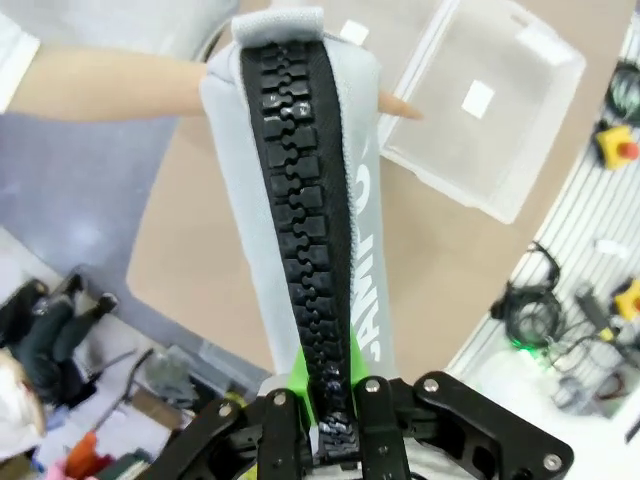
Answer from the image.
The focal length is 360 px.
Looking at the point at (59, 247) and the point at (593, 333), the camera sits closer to the point at (593, 333).
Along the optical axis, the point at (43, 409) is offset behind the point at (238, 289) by 65.2 centimetres.
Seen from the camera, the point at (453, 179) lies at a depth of 51.5 centimetres.
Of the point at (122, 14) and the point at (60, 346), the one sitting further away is the point at (60, 346).
